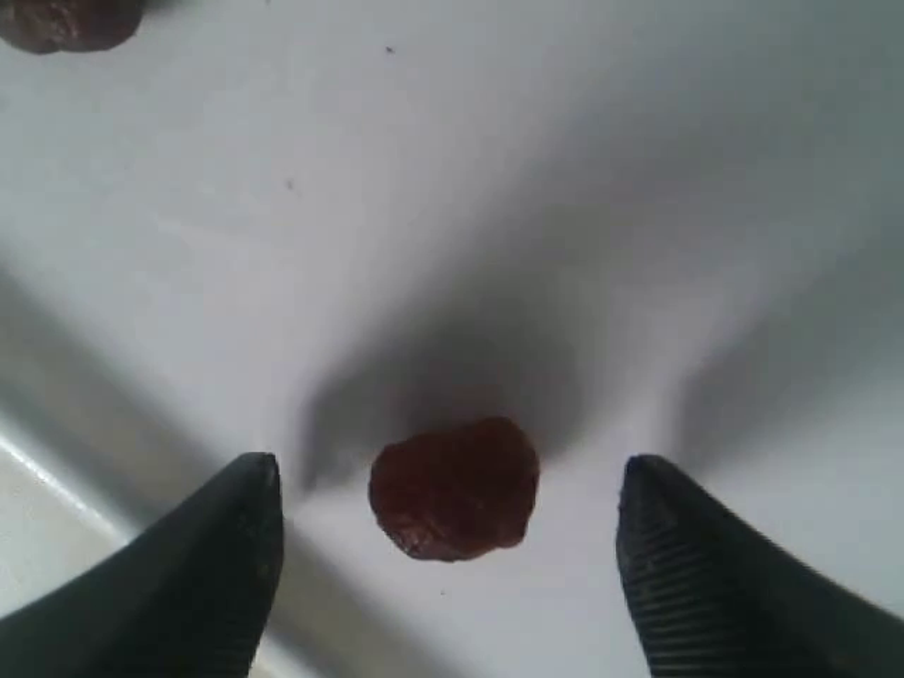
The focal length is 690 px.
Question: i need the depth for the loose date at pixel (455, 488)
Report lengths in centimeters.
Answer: 11.0

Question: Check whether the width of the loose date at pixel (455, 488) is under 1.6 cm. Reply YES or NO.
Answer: NO

